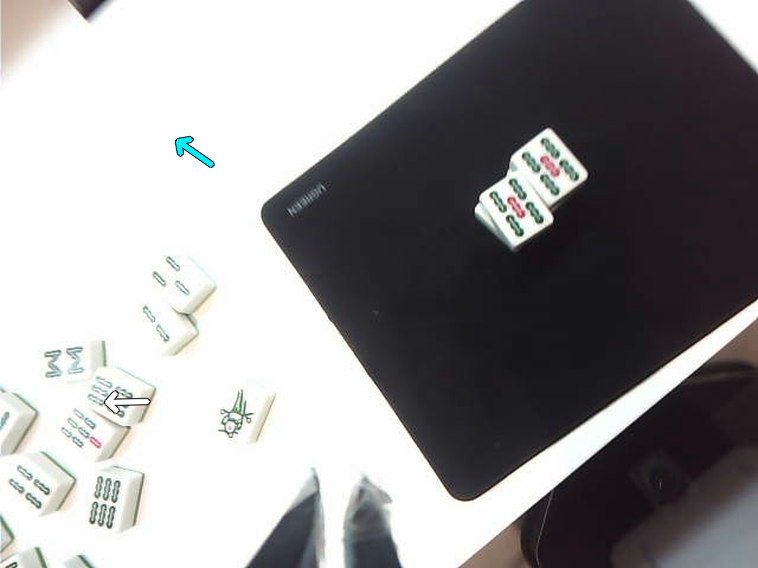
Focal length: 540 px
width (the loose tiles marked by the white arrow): 48 mm.
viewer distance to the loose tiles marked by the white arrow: 436 mm.
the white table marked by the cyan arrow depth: 475 mm.
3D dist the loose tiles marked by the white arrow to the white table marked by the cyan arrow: 229 mm.
